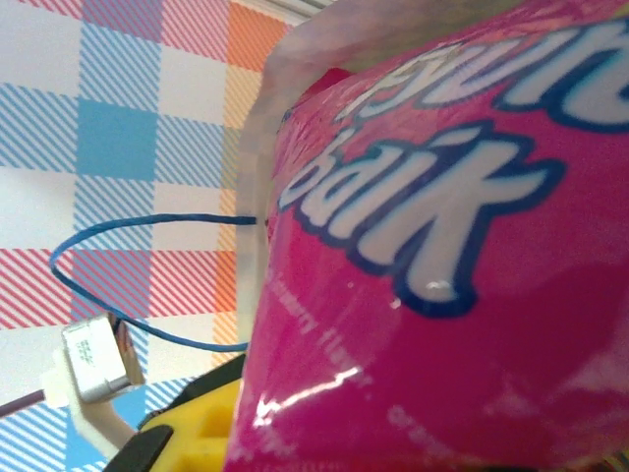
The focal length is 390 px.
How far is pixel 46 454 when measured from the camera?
43.6cm

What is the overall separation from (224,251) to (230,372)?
364 millimetres

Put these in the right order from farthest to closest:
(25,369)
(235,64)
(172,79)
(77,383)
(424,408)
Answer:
1. (235,64)
2. (172,79)
3. (25,369)
4. (77,383)
5. (424,408)

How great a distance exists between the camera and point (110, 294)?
18.35 inches

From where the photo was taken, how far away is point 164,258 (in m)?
0.501

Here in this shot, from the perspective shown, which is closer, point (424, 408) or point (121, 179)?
point (424, 408)

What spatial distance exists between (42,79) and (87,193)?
0.425 ft

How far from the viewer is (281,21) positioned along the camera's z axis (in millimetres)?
582

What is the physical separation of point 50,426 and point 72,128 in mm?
341

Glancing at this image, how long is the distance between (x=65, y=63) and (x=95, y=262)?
227 millimetres

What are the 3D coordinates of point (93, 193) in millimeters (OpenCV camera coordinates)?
(-254, -52, 451)

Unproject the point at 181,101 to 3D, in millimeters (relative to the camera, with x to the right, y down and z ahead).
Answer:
(-169, -178, 504)

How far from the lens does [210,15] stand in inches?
20.50

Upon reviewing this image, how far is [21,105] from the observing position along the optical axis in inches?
16.10

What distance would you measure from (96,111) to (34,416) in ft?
1.157

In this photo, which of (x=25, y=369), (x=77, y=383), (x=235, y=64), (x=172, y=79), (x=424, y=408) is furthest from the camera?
(x=235, y=64)

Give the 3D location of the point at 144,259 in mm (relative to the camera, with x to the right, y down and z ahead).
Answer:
(-209, 28, 487)

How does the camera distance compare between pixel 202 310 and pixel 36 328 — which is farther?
pixel 202 310

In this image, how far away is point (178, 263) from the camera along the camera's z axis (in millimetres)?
511

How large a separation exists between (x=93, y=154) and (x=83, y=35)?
0.135 meters

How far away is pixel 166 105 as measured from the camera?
49.4 cm

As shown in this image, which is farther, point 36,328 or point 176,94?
point 176,94

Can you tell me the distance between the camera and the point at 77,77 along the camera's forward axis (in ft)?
1.432
